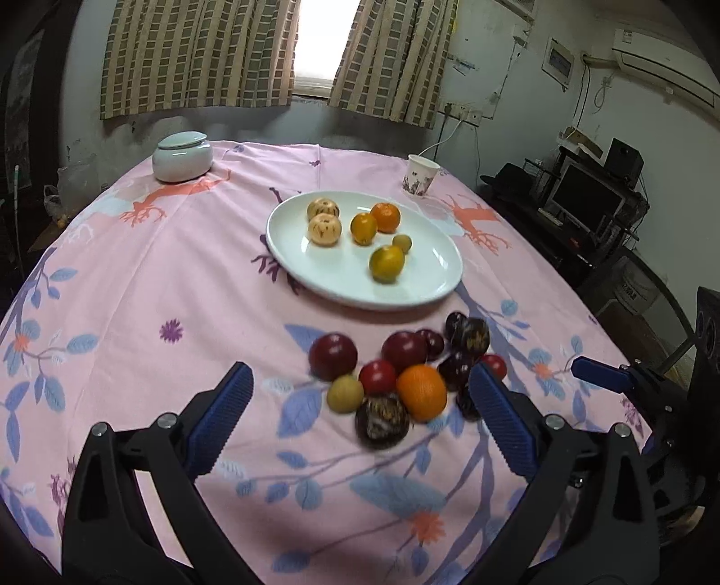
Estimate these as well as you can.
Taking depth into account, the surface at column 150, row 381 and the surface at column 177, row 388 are 1.0 inches apart.
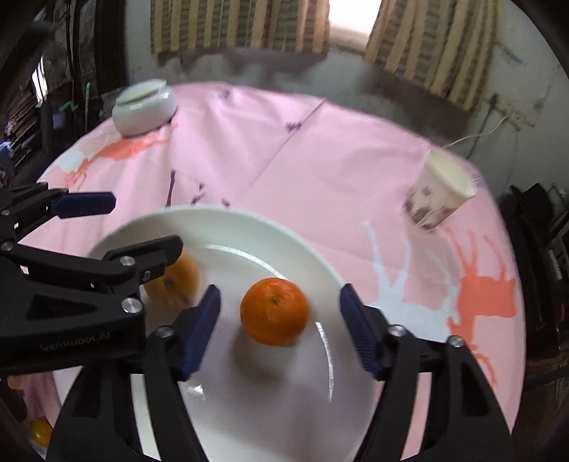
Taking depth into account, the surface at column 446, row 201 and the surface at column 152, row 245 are 9.9 inches apart.
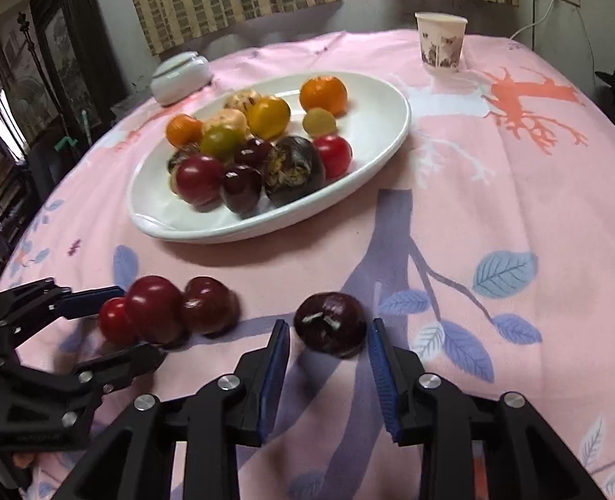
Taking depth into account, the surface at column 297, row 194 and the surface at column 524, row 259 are 5.3 inches apart.
